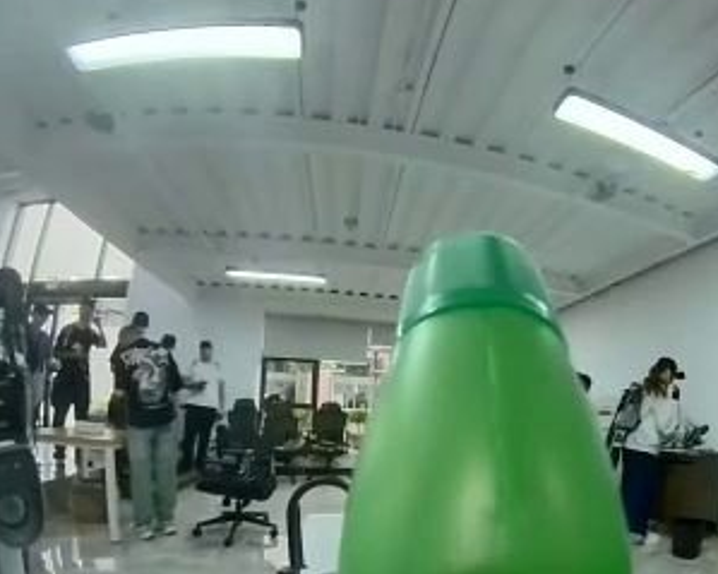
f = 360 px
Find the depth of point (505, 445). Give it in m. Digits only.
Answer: 0.081
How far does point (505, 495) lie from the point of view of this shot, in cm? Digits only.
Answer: 7.4
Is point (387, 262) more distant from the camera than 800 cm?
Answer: No.
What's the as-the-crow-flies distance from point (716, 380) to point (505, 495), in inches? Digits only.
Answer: 154.7
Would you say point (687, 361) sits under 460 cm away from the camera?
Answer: Yes.
